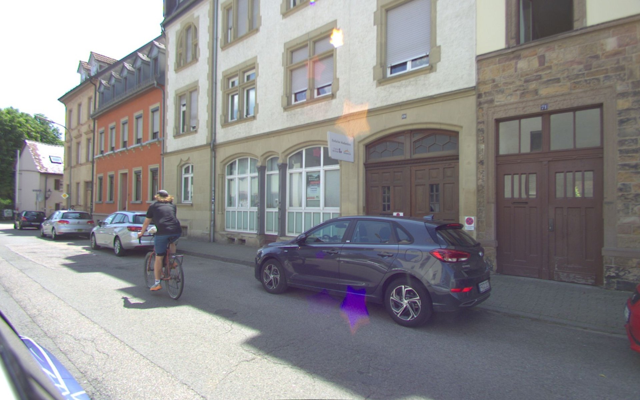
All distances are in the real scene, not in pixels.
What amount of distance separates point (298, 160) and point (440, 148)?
217 inches

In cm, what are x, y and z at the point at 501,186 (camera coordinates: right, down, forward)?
(413, -28, 737)

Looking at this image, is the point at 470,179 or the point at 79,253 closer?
the point at 470,179

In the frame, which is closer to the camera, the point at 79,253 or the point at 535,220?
the point at 535,220

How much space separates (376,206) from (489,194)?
9.78 ft

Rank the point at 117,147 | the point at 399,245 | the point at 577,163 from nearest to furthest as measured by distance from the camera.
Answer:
the point at 399,245 → the point at 577,163 → the point at 117,147

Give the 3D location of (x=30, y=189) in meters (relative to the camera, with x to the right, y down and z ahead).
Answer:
(-33.31, -1.06, 39.00)

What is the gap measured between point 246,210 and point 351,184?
5.42m

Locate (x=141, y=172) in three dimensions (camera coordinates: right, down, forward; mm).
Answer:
(-10245, -1507, 19611)

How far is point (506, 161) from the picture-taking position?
7315 mm

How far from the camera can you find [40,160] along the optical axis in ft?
129

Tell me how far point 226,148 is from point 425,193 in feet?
28.5

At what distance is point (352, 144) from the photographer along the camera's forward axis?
9.61 m

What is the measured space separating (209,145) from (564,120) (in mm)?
12302

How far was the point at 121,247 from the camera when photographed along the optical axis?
34.8 feet

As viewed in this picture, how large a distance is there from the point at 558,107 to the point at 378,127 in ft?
13.1

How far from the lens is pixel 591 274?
6.36 meters

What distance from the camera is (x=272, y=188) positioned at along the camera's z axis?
12.9 m

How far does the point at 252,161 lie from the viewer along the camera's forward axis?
13.8m

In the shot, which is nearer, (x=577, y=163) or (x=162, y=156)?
(x=577, y=163)

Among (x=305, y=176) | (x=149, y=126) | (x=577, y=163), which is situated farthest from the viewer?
(x=149, y=126)

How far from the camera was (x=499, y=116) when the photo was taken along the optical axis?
733 centimetres

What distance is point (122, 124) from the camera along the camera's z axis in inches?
866
